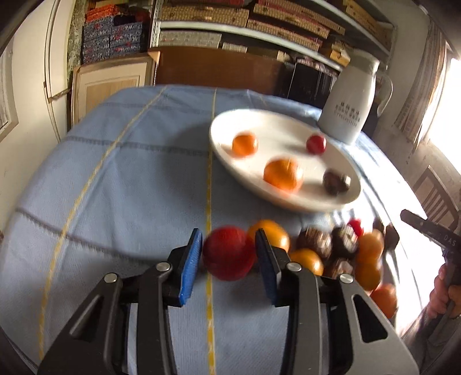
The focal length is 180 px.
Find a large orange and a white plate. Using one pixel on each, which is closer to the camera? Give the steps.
Large orange: at (284, 173), depth ≈ 18.1 cm
White plate: at (282, 136), depth ≈ 33.1 cm
Compare the depths: 18.1 < 33.1
Closer: large orange
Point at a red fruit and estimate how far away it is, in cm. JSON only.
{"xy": [229, 251], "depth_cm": 10.9}
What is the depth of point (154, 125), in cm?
28.7
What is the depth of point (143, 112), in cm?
31.9
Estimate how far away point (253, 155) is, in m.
0.262
